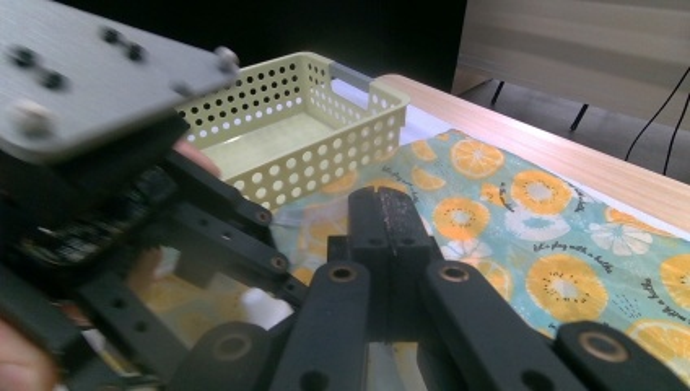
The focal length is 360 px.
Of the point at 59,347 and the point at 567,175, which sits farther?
the point at 567,175

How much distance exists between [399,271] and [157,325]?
0.212 feet

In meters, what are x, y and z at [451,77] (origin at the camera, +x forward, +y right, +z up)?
(1.345, 0.408, 0.447)

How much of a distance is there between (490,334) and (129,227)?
0.095 m

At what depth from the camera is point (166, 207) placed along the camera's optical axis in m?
0.119

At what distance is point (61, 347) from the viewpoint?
76 mm

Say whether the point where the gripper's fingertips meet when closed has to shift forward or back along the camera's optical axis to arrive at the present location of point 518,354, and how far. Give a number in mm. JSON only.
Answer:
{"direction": "back", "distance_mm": 51}

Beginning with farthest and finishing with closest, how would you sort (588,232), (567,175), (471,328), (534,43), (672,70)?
(534,43), (672,70), (567,175), (588,232), (471,328)

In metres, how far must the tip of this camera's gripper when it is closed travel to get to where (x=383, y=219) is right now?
0.004

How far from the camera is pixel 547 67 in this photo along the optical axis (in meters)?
1.317

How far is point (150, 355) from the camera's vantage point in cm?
8.4

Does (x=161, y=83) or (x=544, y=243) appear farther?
(x=544, y=243)

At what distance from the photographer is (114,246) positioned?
0.312ft

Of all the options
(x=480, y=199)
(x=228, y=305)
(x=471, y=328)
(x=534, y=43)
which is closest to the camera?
(x=471, y=328)

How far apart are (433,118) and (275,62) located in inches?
8.48

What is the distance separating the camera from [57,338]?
0.076 meters

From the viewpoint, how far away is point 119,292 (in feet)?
0.293

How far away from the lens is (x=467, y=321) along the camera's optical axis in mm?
70

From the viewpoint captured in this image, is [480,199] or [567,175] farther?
[567,175]

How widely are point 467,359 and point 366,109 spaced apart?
337 millimetres

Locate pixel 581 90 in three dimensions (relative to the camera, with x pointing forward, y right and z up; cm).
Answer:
(125.8, 85.1, 37.4)

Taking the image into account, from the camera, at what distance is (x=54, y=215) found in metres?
0.080

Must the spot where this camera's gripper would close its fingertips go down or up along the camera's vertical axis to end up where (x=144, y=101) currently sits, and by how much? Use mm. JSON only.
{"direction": "up", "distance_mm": 27}

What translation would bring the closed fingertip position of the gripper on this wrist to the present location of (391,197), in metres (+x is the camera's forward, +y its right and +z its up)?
(0.019, 0.009, 0.005)

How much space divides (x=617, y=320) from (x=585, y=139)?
1577 mm

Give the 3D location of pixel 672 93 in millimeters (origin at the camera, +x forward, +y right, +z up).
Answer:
(1067, 997, 307)

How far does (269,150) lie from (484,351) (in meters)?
0.397
